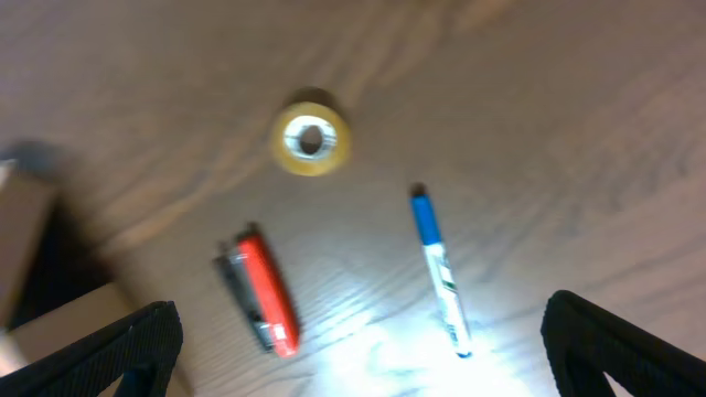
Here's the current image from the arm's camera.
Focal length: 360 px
Would cropping away the left half of this picture keep the red box cutter in view?
[1] no [2] yes
-> 1
Using clock directions with 12 straight ahead, is the red box cutter nearer 9 o'clock or 3 o'clock for someone behind the camera facing the same way?
[1] 3 o'clock [2] 9 o'clock
-> 2
If y coordinates were measured upward from the bottom edge of the photo, which of the red box cutter or the tape roll would have the larger y?
[1] the red box cutter [2] the tape roll
-> 2
